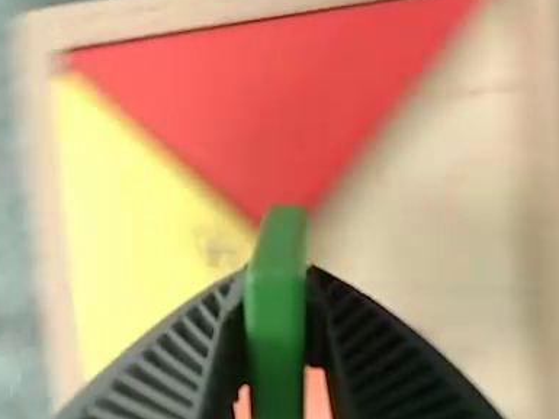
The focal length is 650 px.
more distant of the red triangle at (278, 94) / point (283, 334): the red triangle at (278, 94)
